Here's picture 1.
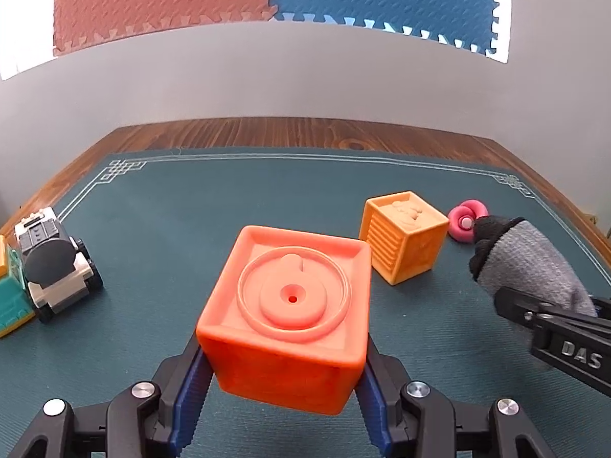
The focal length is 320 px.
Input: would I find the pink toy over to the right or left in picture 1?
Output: Right.
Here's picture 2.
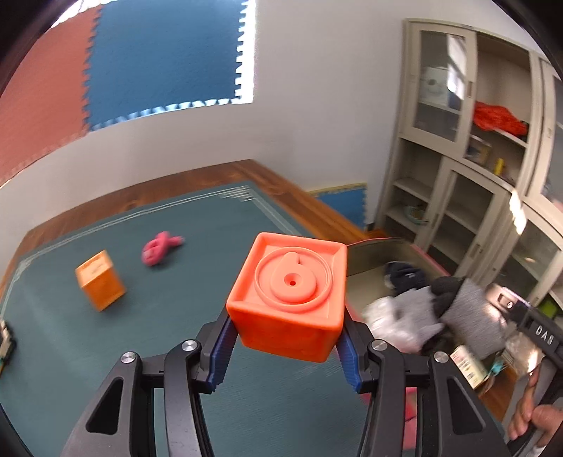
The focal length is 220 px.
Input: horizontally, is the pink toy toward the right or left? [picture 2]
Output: Left.
